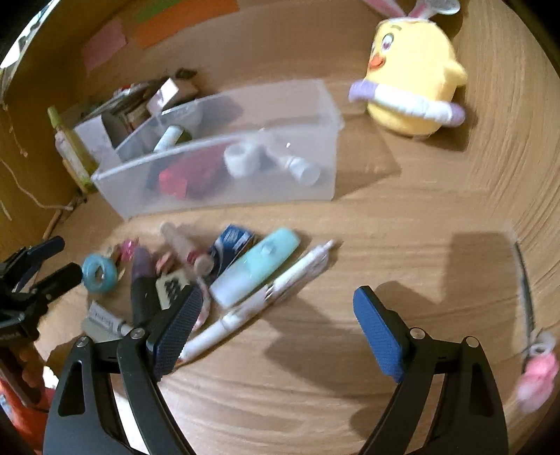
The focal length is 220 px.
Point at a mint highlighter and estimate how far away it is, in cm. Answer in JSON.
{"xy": [257, 269], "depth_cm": 14.5}
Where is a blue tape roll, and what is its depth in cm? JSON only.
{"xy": [98, 273], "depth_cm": 16.4}
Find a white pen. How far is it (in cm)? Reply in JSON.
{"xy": [265, 298], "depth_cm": 13.4}
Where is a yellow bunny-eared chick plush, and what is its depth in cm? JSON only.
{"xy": [413, 77], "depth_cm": 15.3}
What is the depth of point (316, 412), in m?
0.089
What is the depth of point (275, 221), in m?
0.184
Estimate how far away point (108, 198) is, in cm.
19.8
